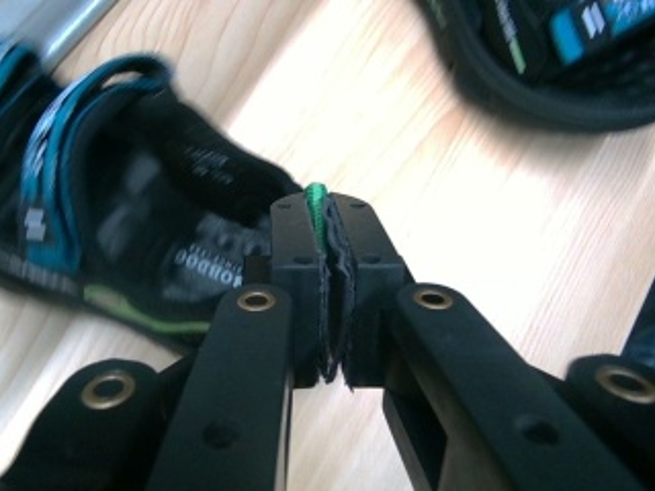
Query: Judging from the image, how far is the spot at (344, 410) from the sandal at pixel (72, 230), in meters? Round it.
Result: 0.13 m
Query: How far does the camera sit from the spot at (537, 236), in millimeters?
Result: 223 mm
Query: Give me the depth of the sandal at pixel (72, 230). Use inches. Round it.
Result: 5 in
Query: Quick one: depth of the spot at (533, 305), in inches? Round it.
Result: 8 in
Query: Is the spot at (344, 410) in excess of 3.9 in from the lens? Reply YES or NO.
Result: YES
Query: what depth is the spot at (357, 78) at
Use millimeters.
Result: 227 mm
